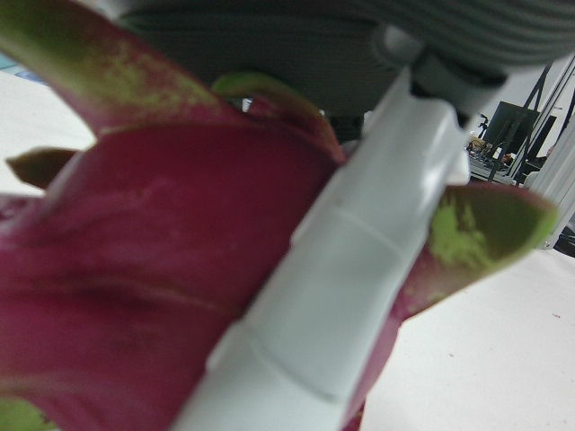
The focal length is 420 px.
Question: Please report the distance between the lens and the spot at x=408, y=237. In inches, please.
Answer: 2.4 inches.

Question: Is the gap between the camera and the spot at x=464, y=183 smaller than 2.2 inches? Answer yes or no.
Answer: No.

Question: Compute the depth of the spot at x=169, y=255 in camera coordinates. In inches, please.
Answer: 2.7 inches.

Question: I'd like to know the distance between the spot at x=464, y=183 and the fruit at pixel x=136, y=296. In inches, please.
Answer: 2.4 inches.

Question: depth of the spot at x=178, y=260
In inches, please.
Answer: 2.7 inches.

